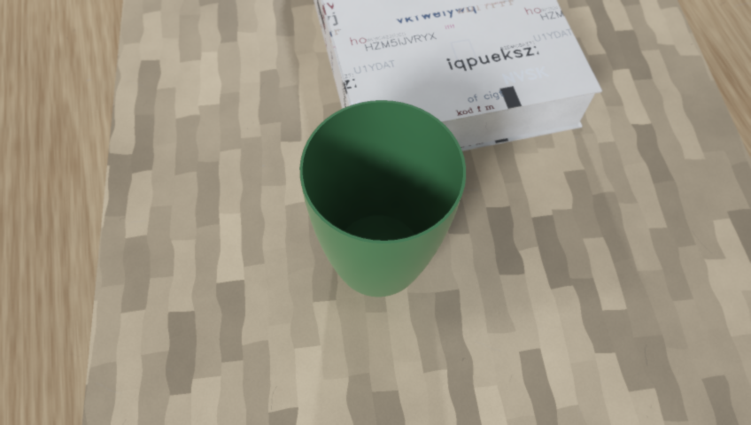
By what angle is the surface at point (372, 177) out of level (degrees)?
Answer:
82
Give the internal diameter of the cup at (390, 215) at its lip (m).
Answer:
0.060
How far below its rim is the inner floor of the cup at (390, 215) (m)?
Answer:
0.083
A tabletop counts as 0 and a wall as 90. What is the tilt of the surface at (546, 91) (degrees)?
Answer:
0
